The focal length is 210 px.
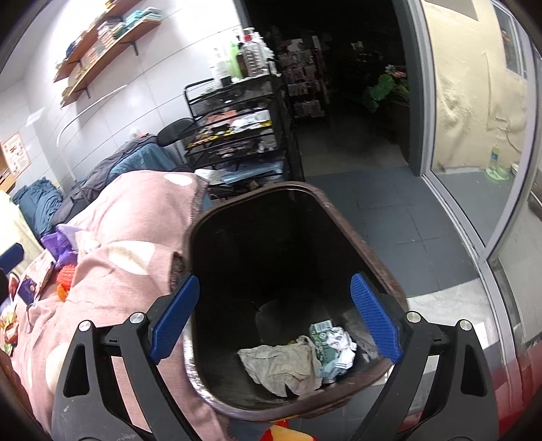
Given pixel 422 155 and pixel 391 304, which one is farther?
pixel 422 155

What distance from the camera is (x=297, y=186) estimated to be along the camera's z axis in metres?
0.32

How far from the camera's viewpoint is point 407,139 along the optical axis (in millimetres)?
1493

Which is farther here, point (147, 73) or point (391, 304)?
point (147, 73)

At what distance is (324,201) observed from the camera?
0.914 feet

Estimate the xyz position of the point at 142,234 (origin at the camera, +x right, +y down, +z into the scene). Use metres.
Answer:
(-0.182, 0.021, 0.246)

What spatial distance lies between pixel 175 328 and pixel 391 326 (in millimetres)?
92

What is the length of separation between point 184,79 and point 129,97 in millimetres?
510

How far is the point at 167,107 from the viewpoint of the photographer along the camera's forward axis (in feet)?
3.73

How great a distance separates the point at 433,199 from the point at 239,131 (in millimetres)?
1224

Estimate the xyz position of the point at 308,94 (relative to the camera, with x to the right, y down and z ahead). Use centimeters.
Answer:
(50.0, -185.6, 267.5)

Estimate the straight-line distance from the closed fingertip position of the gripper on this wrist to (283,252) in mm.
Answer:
279

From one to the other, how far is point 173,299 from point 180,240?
0.746 feet

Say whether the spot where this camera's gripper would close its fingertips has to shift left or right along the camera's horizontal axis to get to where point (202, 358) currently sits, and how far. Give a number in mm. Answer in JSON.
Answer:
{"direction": "left", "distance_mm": 71}

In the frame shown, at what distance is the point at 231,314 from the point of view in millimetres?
328

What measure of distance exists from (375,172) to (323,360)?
1458 millimetres

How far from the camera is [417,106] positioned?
96.3cm

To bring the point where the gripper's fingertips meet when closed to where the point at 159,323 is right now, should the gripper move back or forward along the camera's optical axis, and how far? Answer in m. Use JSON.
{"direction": "back", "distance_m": 0.062}

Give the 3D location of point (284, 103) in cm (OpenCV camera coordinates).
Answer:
(4.3, -49.6, 79.6)

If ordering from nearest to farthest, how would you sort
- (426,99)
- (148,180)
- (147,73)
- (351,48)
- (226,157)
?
1. (148,180)
2. (226,157)
3. (426,99)
4. (147,73)
5. (351,48)

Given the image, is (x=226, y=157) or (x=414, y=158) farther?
(x=414, y=158)

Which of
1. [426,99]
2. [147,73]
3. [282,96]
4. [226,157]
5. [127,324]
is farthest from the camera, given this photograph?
[147,73]

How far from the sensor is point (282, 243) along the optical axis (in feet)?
1.28

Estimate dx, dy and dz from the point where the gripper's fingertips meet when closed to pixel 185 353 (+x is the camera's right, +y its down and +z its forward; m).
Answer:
(-0.084, 0.088, 0.022)

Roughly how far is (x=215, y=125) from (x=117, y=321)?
611 millimetres

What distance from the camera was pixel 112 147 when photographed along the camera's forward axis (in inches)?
53.08

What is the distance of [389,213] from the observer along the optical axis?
1.09 metres
